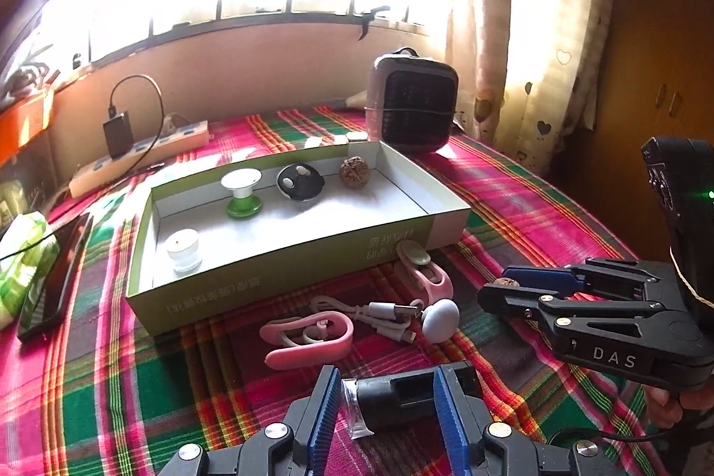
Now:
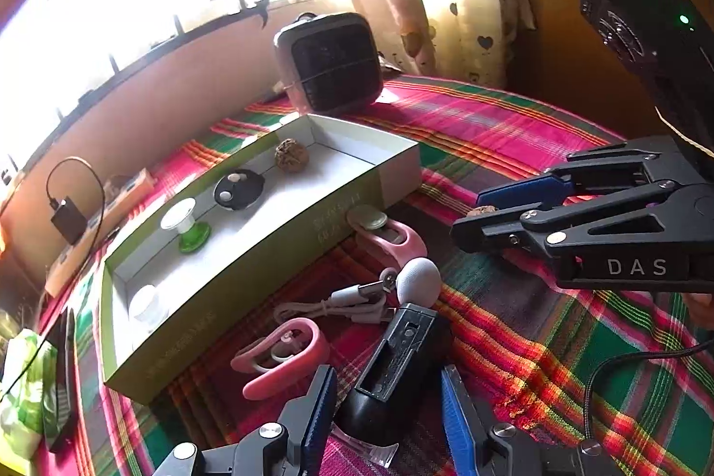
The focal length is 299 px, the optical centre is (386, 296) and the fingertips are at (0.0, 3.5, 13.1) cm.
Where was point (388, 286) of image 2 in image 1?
[417, 314]
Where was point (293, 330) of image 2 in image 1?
[329, 320]
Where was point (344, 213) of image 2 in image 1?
[396, 242]
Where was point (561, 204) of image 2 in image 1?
[570, 296]
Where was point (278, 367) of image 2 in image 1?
[307, 346]
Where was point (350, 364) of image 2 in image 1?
[366, 365]
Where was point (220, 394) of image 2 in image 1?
[235, 353]
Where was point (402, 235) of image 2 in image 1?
[437, 277]
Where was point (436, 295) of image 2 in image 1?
[451, 334]
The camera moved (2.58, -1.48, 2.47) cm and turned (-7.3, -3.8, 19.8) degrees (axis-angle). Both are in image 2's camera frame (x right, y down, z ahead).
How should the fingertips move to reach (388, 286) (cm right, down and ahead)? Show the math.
Same point in image 1: (417, 314)
Lens distortion: small
Without the rotation = (417, 314) rotated by (7.3, 3.8, -19.8) degrees = (435, 261)
Parallax in x = 435 - 388 = 47 px
Pixels from centre = 435 - 386 = 49 px
Depth = (focal length · move right - pixels from centre · move ahead) / parallax = (299 · 2.58 - 49 · 2.47) / 47 = (771.42 - 121.03) / 47 = 650.39 / 47 = 13.8 cm
Right of the camera = (x - centre x) · depth / focal length = (388 - 386) · 13.8 / 299 = 0.1 cm
Down from the camera = (y - centre y) · depth / focal length = (286 - 296) · 13.8 / 299 = -0.5 cm
From the fingertips = (right, down, depth) - fingertips = (0.1, -0.5, 13.8) - (0.0, 3.5, 13.1) = (0.1, -4.0, 0.7) cm
Is that point where the fingertips would close? no
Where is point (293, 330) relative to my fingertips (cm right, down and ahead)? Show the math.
Same point in image 1: (329, 320)
Lens distortion: small
Without the rotation = (329, 320) rotated by (7.3, 3.8, -19.8) degrees = (354, 297)
Parallax in x = 354 - 293 = 61 px
Pixels from centre = 354 - 386 = -32 px
Depth = (focal length · move right - pixels from centre · move ahead) / parallax = (299 · 2.58 - (-32) · 2.47) / 61 = (771.42 - (-79.04)) / 61 = 850.46 / 61 = 13.9 cm
Right of the camera ≈ -4.5 cm
Down from the camera ≈ 1.6 cm
From the fingertips = (right, down, depth) - fingertips = (-4.5, 1.6, 13.9) - (0.0, 3.5, 13.1) = (-4.5, -1.9, 0.8) cm
Is that point where the fingertips would close? maybe
